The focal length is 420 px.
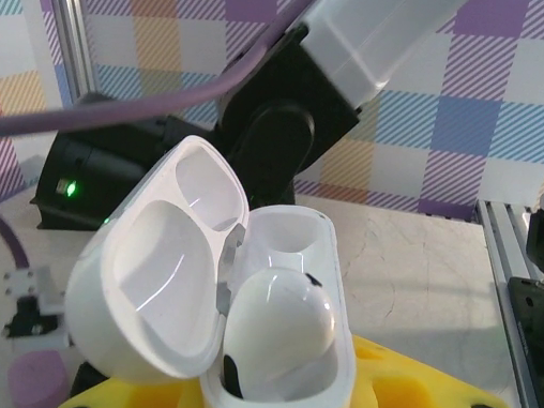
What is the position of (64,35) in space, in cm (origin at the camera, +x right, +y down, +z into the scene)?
(-37.3, -30.3, 75.2)

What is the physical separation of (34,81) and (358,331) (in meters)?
0.670

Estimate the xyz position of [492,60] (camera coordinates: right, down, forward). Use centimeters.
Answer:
(31.5, -20.5, 59.3)

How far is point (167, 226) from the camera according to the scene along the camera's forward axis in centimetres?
6.5

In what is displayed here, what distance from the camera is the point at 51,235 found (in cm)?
57.1

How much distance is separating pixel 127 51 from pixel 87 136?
62.4 cm

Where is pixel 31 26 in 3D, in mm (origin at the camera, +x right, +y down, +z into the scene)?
(-403, -298, 700)

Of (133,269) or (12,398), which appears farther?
(12,398)

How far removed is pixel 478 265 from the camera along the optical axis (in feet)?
1.733

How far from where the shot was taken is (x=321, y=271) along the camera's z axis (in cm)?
7.9

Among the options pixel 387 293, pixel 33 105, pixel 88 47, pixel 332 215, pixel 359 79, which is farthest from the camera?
pixel 88 47

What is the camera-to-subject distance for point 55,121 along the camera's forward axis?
15.1 cm

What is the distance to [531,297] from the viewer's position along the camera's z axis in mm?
460

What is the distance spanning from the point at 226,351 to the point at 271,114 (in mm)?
152

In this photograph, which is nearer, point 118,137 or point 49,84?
point 118,137

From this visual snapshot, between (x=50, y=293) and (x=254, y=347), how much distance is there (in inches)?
9.40

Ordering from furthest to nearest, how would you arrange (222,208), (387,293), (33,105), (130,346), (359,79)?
1. (33,105)
2. (387,293)
3. (359,79)
4. (222,208)
5. (130,346)

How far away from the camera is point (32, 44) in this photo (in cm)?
70.5

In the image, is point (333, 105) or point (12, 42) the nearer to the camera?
point (333, 105)

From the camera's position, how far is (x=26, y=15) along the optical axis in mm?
685

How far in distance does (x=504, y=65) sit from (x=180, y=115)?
0.541 m

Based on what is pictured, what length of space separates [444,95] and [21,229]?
25.30 inches

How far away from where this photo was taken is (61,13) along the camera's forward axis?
2.407 feet
